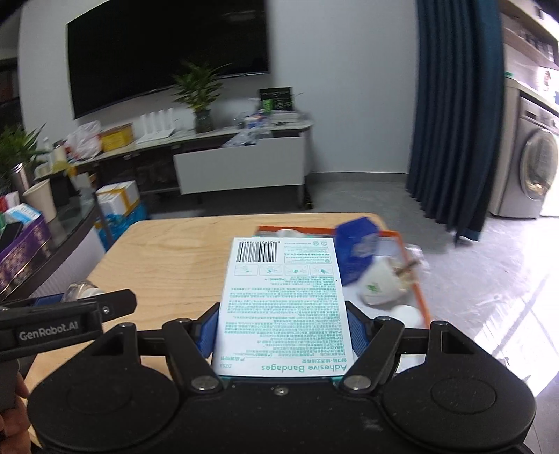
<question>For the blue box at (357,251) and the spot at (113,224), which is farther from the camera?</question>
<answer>The spot at (113,224) sits farther back.</answer>
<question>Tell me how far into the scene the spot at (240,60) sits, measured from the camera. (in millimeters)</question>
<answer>1178 millimeters.</answer>
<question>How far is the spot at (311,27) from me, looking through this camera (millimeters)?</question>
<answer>1102 millimeters or so.</answer>
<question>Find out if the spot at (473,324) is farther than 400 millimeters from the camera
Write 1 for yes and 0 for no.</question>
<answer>1</answer>
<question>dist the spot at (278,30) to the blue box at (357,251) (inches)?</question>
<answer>About 58.0 inches.</answer>
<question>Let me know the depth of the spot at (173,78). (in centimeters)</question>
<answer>Approximately 120.6 centimeters.</answer>
